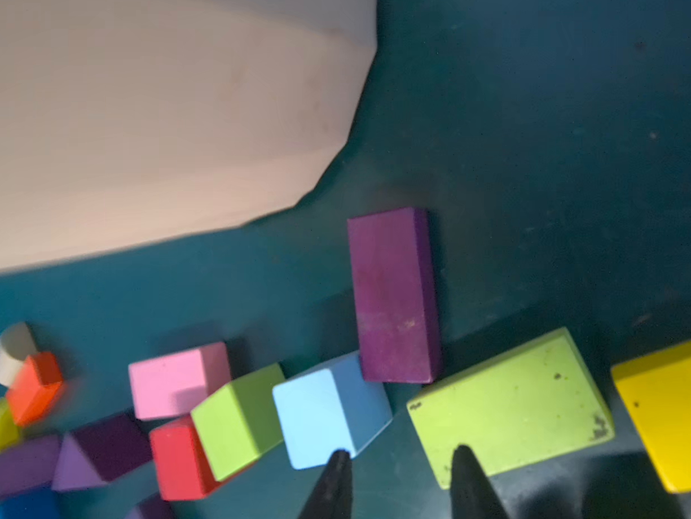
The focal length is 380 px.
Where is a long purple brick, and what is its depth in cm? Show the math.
Position in the image: (388, 238)
Edge pixels: (355, 301), (435, 293)
Span in pixels = sqrt((435 - 355)^2 + (301 - 293)^2) = 80 px
Real span ≈ 3.0 cm
Depth = focal length * real span / span in pixels = 380 * 3.0 / 80 = 14.2 cm
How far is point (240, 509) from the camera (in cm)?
19.6
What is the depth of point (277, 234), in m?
0.18
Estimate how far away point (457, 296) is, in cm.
14.2
